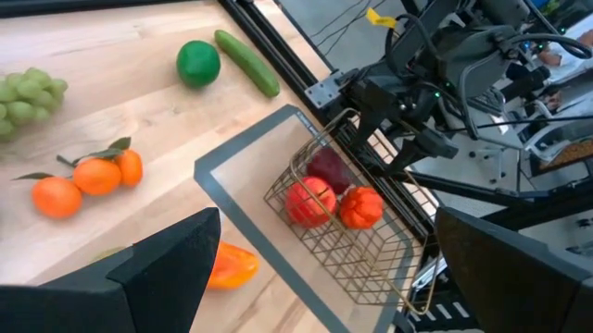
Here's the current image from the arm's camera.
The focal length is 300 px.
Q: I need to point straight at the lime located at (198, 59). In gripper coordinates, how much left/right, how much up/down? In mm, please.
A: To center the lime located at (198, 59) on the tool axis, the gripper moves 167 mm to the left and 57 mm up.
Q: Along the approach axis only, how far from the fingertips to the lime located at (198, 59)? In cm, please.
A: Roughly 39.5 cm ahead of the tips.
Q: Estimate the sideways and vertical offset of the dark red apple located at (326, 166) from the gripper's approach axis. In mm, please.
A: Move the gripper 36 mm to the right and 119 mm down.
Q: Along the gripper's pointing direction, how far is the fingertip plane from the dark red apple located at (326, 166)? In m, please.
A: Something like 0.396 m.
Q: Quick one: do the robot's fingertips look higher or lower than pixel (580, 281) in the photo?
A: In the photo, the robot's fingertips appear higher than pixel (580, 281).
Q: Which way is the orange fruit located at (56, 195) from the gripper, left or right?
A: Hmm, left.
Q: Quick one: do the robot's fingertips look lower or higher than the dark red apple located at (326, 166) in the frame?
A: In the frame, the robot's fingertips appear lower than the dark red apple located at (326, 166).
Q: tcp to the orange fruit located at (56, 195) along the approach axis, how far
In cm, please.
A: 17.2 cm from the fingertips.
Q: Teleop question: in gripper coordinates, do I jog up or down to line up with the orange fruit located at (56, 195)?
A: To aim directly at the orange fruit located at (56, 195), the end effector must shift, in its own frame, down.
